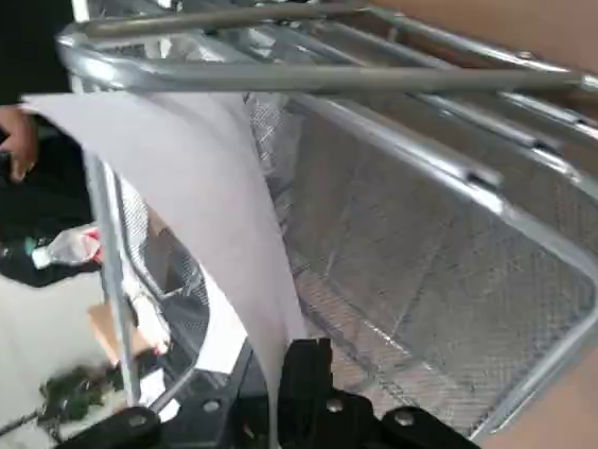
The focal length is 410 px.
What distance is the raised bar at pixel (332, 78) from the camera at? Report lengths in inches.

6.1 in

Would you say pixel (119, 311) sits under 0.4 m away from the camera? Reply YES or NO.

YES

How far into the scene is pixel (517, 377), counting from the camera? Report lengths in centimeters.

17.0 cm

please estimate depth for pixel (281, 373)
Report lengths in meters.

0.127 m

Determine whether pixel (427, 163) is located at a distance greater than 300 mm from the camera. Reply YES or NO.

NO

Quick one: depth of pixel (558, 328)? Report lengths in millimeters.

151 mm

